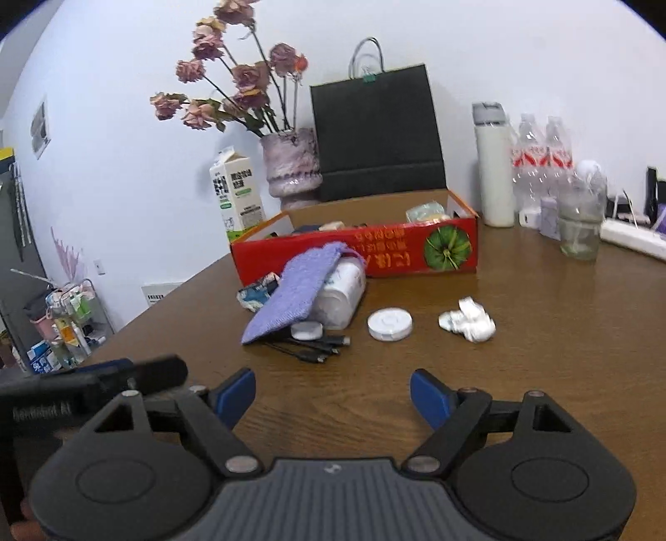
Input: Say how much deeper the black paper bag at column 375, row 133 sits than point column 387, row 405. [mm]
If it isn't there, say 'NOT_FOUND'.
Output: 332mm.
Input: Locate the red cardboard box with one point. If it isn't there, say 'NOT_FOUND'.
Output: column 375, row 254
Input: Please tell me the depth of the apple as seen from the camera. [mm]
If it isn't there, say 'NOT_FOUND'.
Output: NOT_FOUND
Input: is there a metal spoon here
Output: No.
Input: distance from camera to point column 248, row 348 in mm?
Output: 288mm.
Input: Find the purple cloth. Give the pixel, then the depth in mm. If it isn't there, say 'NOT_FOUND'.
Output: column 291, row 296, 284mm
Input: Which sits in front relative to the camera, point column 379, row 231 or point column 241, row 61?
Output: Point column 379, row 231.
